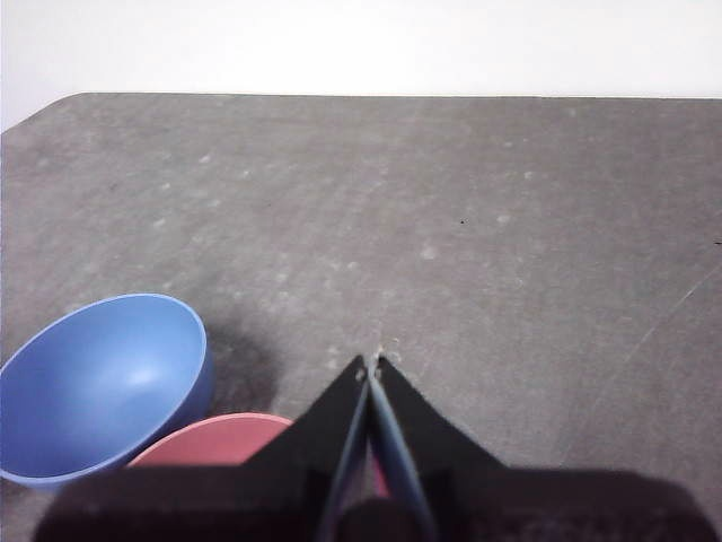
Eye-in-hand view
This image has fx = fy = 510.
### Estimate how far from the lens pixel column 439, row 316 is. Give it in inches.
16.9

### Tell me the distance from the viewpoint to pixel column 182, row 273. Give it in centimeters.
51.7

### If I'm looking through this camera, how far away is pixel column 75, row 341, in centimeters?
38.9

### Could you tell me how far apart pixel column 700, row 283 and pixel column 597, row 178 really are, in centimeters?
16.5

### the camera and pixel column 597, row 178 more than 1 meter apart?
No.

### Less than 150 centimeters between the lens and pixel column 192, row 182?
Yes.

